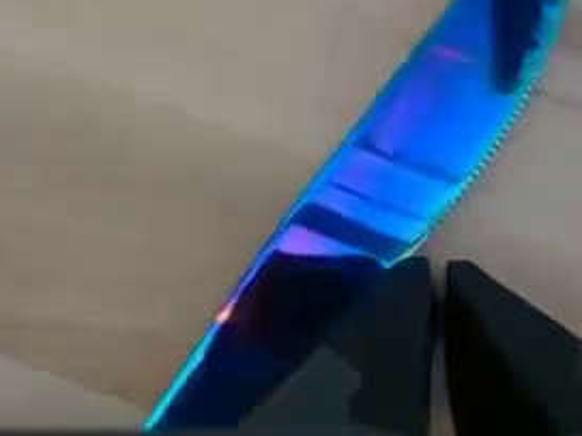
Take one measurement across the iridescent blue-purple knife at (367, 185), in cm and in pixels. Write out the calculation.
Physical size ≈ 1.9 cm
Edges: (331, 157), (428, 233)
Size in pixels = √((428 - 331)² + (233 - 157)²) = 123 px
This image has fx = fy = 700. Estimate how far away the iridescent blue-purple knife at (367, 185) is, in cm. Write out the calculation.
Depth = focal length × physical size / size in pixels = 700 × 1.9 / 123 = 10.8 cm
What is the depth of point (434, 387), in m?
0.101
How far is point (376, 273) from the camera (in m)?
0.104
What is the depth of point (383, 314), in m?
0.084
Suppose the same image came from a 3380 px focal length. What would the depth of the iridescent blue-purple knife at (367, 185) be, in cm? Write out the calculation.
Depth = focal length × physical size / size in pixels = 3380 × 1.9 / 123 = 52.2 cm
